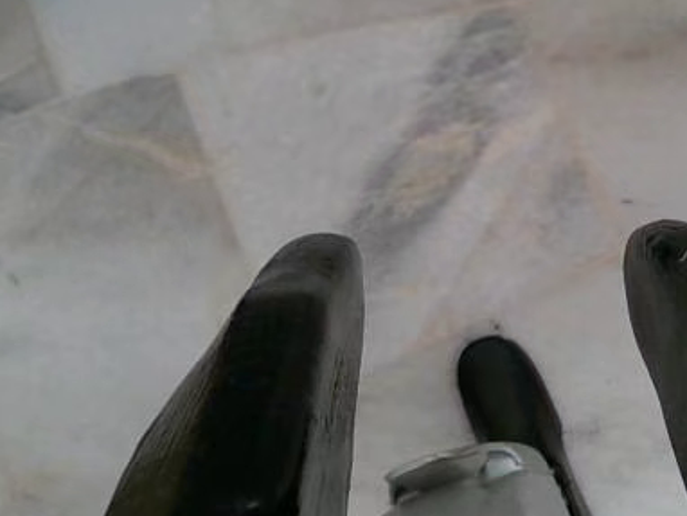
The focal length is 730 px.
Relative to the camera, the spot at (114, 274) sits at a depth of 76.2cm.
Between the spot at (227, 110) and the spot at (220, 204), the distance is 9.3cm.
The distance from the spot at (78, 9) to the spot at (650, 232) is 84.0cm.
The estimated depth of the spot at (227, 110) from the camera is 72.9cm.
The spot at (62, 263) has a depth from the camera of 78.5cm.
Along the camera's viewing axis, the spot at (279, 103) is 71.1cm out.
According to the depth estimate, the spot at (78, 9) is 81.7cm from the camera.
